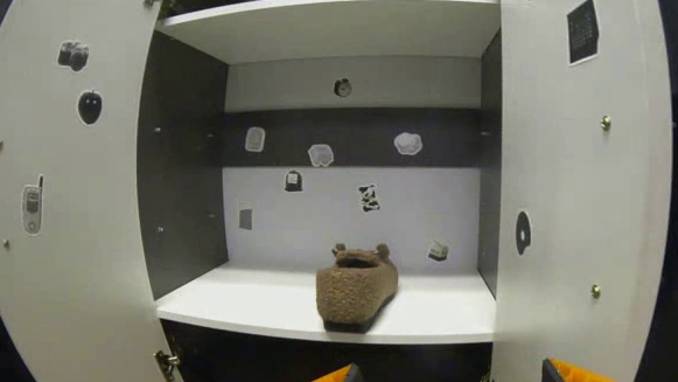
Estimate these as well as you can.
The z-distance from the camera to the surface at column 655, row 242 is 126 mm.
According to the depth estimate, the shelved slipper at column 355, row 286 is 447 mm from the camera.
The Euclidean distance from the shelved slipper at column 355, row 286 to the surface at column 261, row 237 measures 366 mm.
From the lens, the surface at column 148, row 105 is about 501 mm away.
